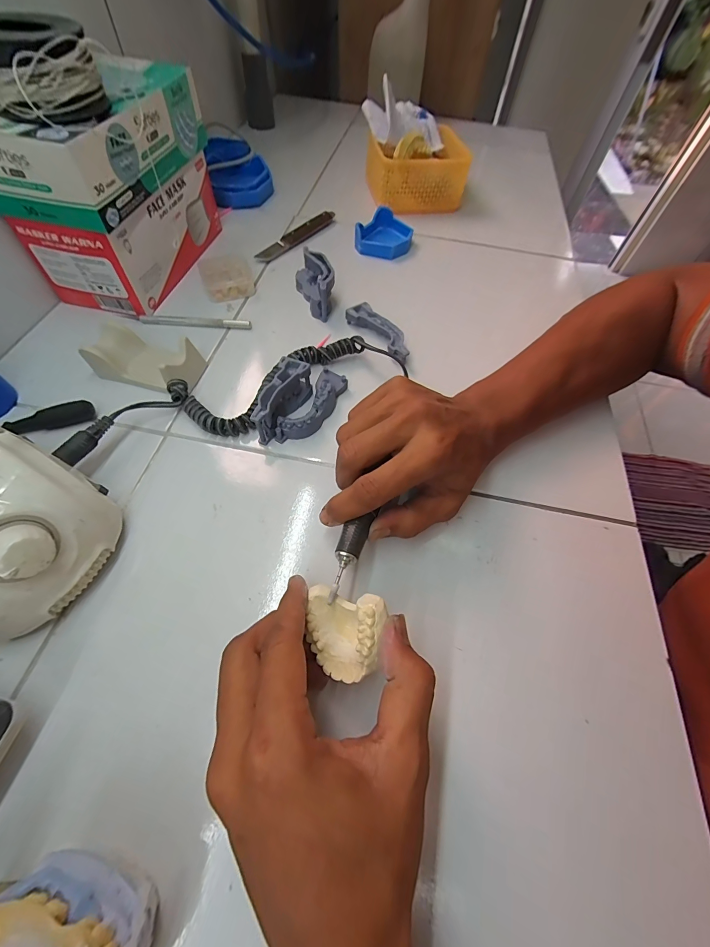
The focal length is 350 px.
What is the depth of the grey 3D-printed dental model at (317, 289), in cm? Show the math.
Opposite edges: (320, 252), (312, 316)
True size ≈ 7.2 cm
Size in pixels = sqrt((320 - 312)^2 + (316 - 252)^2) = 64 px
Distance = focal length * true size / size in pixels = 350 * 7.2 / 64 = 39.4 cm
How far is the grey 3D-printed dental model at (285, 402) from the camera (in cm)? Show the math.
Opposite edges: (309, 365), (258, 441)
True size ≈ 8.1 cm
Size in pixels = sqrt((309 - 258)^2 + (441 - 365)^2) = 92 px
Distance = focal length * true size / size in pixels = 350 * 8.1 / 92 = 30.8 cm
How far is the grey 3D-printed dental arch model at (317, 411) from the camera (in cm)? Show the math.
Opposite edges: (343, 376), (280, 442)
True size ≈ 8.3 cm
Size in pixels = sqrt((343 - 280)^2 + (442 - 376)^2) = 91 px
Distance = focal length * true size / size in pixels = 350 * 8.3 / 91 = 31.9 cm
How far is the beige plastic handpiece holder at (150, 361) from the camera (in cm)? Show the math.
Opposite edges: (79, 349), (203, 373)
True size ≈ 11.7 cm
Size in pixels = sqrt((203 - 79)^2 + (373 - 349)^2) = 126 px
Distance = focal length * true size / size in pixels = 350 * 11.7 / 126 = 32.5 cm
